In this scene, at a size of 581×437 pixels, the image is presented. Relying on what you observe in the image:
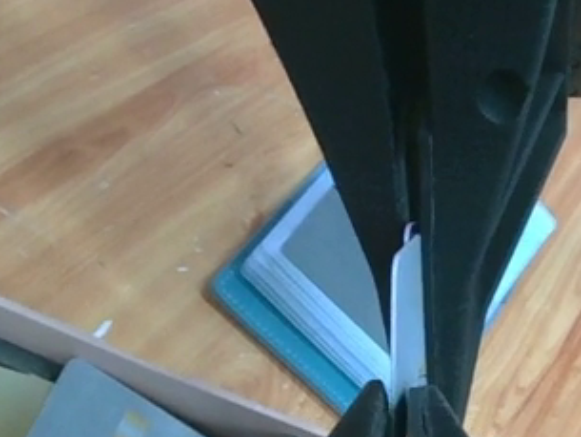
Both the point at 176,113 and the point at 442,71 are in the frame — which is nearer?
the point at 442,71

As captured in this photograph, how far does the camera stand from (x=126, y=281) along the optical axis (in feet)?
0.964

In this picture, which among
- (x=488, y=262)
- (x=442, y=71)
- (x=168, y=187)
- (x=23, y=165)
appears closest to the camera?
(x=442, y=71)

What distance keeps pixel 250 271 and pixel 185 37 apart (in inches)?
4.33

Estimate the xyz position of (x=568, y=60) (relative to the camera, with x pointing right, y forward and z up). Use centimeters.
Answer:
(5.6, 16.1, 3.2)

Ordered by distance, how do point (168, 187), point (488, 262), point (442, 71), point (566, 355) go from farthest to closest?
1. point (566, 355)
2. point (168, 187)
3. point (488, 262)
4. point (442, 71)

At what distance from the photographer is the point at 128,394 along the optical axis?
0.809ft

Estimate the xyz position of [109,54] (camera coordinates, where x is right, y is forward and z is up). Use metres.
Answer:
(-0.067, 0.333, 0.062)

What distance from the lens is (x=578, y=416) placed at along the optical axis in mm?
368

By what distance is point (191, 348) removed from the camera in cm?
29.3

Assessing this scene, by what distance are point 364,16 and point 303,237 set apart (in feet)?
0.635

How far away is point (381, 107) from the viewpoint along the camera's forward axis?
137 millimetres

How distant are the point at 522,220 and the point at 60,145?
181 millimetres

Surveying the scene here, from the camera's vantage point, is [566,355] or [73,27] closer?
[73,27]

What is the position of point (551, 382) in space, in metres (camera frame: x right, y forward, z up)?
(0.123, 0.370, -0.077)

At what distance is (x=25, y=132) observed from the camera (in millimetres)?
301

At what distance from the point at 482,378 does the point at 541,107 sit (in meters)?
0.216

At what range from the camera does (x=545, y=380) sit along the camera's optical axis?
14.49 inches

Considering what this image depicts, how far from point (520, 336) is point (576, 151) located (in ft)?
0.447

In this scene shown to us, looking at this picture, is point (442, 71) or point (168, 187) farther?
point (168, 187)

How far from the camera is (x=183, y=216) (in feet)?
1.035

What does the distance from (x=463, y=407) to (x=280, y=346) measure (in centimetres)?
13.7

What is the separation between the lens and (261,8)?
0.423 feet
